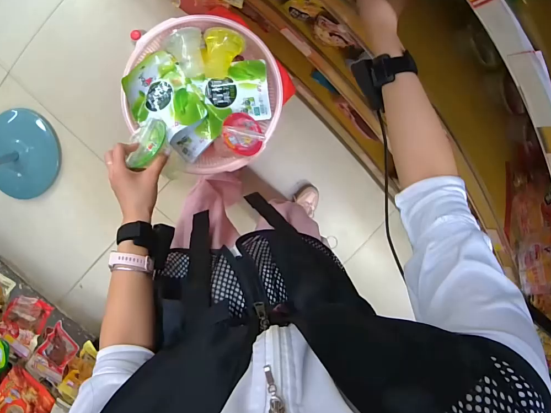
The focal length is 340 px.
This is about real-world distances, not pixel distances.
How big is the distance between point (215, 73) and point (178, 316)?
1.512 ft

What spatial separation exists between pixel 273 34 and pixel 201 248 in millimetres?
773

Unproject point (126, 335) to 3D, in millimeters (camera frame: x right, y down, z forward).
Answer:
(-170, 162, 362)

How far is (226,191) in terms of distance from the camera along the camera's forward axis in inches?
43.92

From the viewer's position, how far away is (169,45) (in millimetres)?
612

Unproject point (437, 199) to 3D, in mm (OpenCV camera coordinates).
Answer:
(166, -3, 317)

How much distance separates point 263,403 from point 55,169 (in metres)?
1.259

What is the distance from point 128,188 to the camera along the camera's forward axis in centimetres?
45.0

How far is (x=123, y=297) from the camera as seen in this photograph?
1.272ft

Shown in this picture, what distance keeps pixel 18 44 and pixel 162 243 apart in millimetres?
1141

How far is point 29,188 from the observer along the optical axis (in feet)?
3.544

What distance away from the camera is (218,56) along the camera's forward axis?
61.1cm

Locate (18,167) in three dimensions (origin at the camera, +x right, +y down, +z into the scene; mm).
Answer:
(-978, -136, 1030)

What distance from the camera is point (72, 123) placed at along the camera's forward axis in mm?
1047

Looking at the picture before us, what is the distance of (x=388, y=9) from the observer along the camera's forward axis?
14.41 inches

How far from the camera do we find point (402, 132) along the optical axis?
1.220 ft
